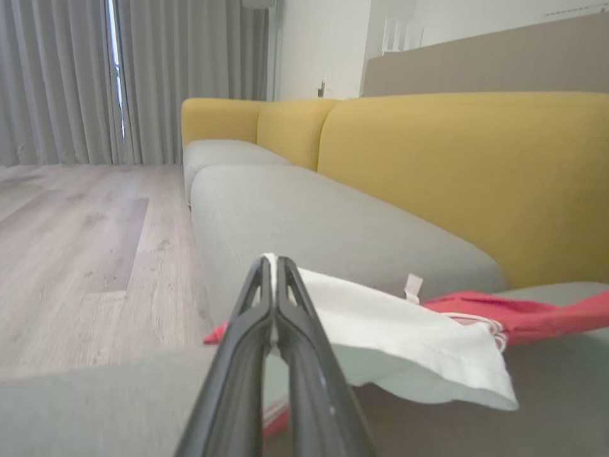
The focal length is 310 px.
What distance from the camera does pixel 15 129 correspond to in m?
2.575

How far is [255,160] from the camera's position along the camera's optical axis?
1.582m

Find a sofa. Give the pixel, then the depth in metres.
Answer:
[322,216], 0.727 metres

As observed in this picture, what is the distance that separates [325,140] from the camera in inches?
59.19

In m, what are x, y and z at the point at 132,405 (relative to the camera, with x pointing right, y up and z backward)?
(-0.134, -0.139, -0.222)

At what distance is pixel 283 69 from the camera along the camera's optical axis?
2856 mm

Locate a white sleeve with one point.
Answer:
(410, 336)

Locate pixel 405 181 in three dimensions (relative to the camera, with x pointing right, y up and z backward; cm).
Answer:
(30.8, 14.5, -100.1)

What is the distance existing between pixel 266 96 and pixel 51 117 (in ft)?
6.927

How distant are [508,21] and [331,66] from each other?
1004mm

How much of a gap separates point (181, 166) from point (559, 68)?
2935 millimetres

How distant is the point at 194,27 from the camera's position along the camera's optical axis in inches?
114.59

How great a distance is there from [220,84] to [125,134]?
1.089m

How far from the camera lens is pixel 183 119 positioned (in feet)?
8.090

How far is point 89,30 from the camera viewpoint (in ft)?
8.493

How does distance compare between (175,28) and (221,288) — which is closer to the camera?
(221,288)

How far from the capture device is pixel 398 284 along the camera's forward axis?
1.771ft

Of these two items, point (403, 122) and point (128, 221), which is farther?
point (128, 221)

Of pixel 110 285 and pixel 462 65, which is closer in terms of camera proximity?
pixel 110 285
